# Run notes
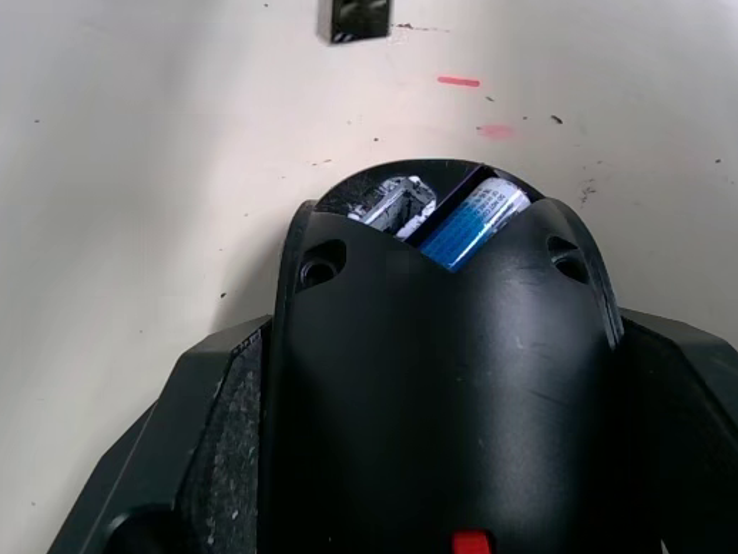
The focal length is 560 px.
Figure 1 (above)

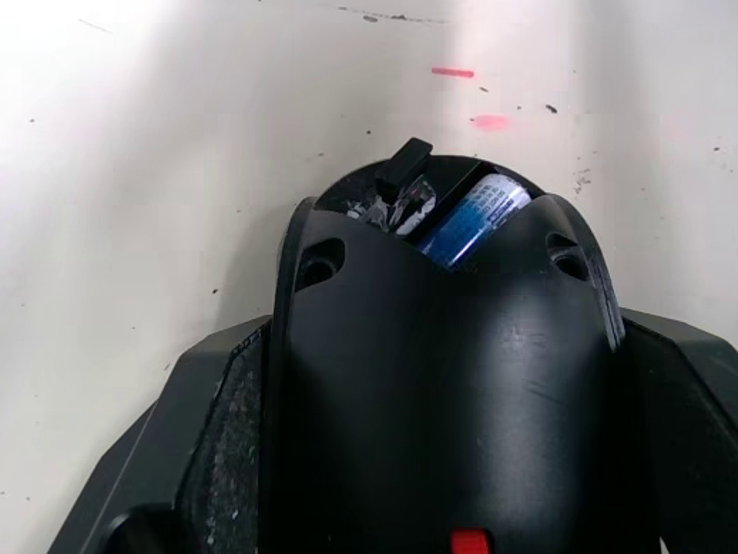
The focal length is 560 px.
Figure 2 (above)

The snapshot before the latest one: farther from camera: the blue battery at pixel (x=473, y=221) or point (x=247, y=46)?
point (x=247, y=46)

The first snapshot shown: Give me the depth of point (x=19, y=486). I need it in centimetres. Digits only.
9.2

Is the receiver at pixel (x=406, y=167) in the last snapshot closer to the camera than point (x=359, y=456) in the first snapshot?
No.

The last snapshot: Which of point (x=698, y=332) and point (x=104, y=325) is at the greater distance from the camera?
point (x=104, y=325)

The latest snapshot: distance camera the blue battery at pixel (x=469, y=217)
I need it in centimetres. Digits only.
9.7

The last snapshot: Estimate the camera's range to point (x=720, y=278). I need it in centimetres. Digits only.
11.4

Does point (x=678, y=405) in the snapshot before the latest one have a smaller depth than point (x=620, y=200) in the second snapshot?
Yes.

